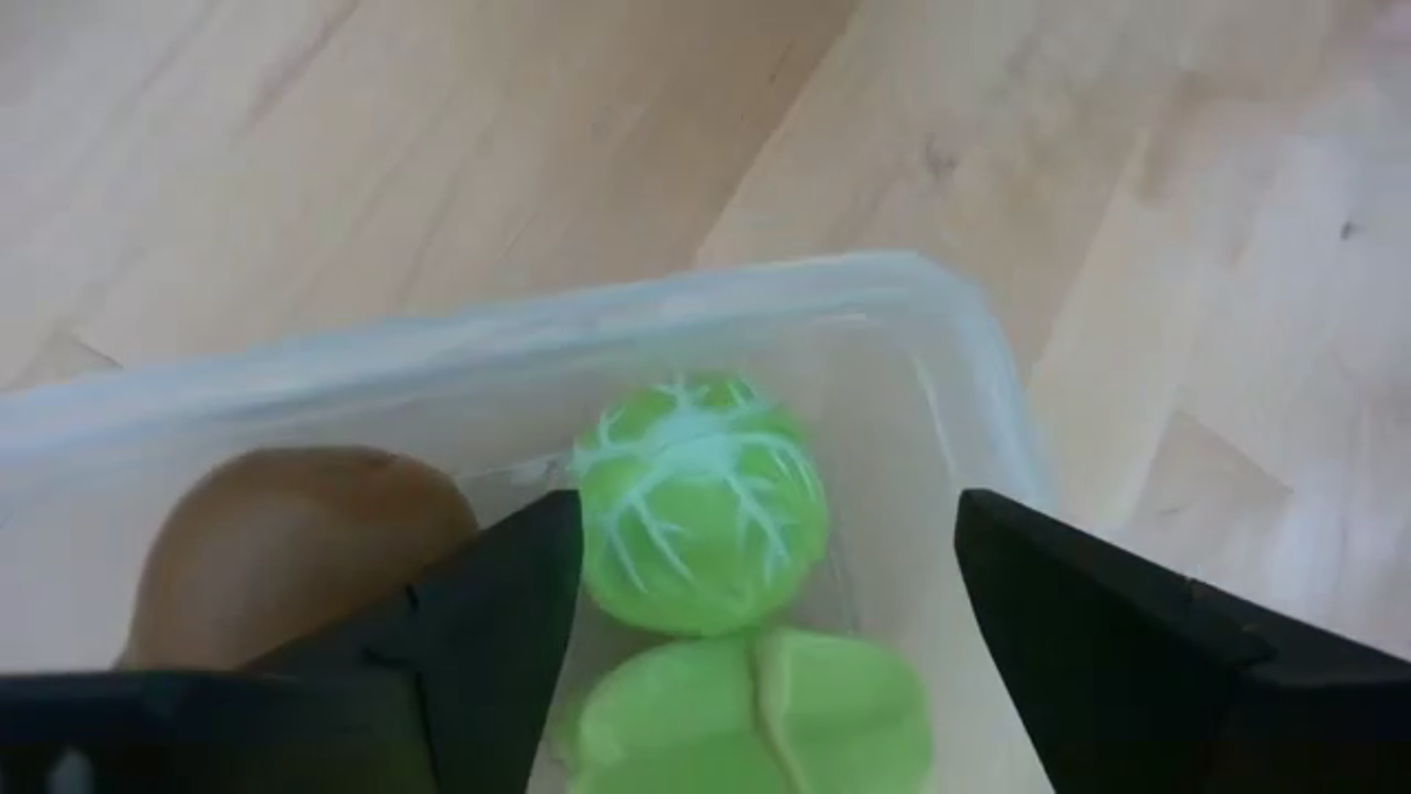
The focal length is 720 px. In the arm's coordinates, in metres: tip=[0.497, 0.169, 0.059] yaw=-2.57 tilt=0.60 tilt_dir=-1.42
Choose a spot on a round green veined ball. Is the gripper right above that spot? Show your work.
Round green veined ball: at (702, 506)
Going straight down, the gripper lands at: (750, 530)
Error right in the picture ≈ -0.008 m
Error up in the picture ≈ 0.004 m
Picture right, in the arm's axes = (cos(yaw), sin(yaw)) = (cos(-2.57), sin(-2.57)) = (-0.841, -0.541)
Picture up, in the arm's axes = (-sin(yaw), cos(yaw)) = (0.541, -0.841)
Move = error right * picture right + error up * picture up = -0.008 * (-0.841, -0.541) + 0.004 * (0.541, -0.841) = (0.009, 0.001) m
Goal = tip + move = (0.497, 0.169) + (0.009, 0.001) = (0.506, 0.170) m
Distance to move = sqrt(0.009^2 + 0.001^2) = 0.009 m
Lined up (within 0.02 m)? 0.009 < 0.02, so yes
